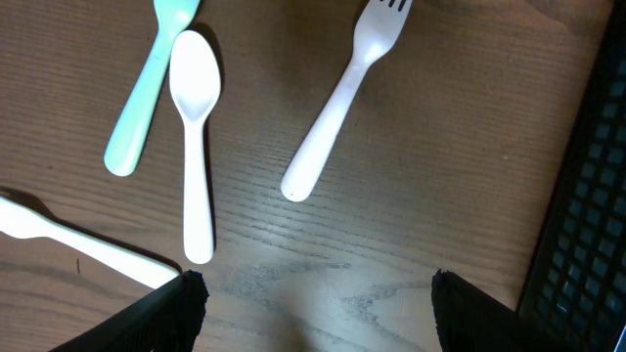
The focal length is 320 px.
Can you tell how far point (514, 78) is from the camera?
About 204 millimeters from the camera.
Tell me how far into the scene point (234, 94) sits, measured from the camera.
Depth: 211 millimeters.
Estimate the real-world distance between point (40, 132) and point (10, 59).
I'd say 49 millimeters.
